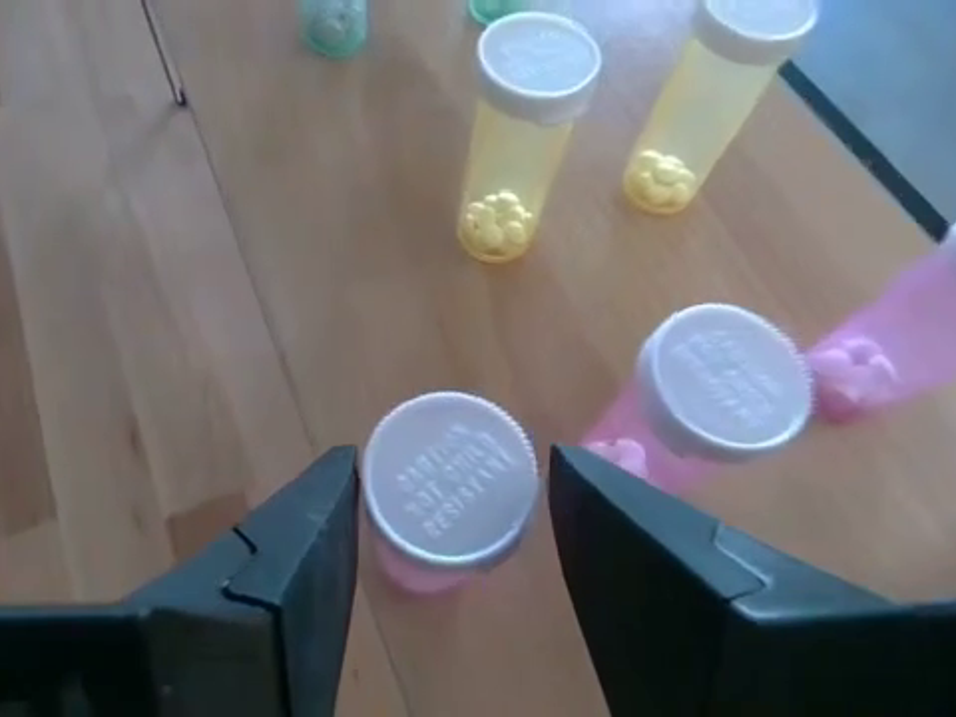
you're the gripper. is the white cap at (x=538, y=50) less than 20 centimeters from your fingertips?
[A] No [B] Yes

B

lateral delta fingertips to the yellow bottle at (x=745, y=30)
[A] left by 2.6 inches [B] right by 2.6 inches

B

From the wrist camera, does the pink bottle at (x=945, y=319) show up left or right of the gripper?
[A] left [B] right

B

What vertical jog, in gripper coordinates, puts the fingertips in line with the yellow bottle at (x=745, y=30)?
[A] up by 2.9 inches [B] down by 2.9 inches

A

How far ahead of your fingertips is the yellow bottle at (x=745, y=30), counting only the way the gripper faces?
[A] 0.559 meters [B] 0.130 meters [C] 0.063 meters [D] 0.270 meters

C

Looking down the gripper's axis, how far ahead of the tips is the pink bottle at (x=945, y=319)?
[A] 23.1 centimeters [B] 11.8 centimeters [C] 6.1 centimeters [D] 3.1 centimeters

D

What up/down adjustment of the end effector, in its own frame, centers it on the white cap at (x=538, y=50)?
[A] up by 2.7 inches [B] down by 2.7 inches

A

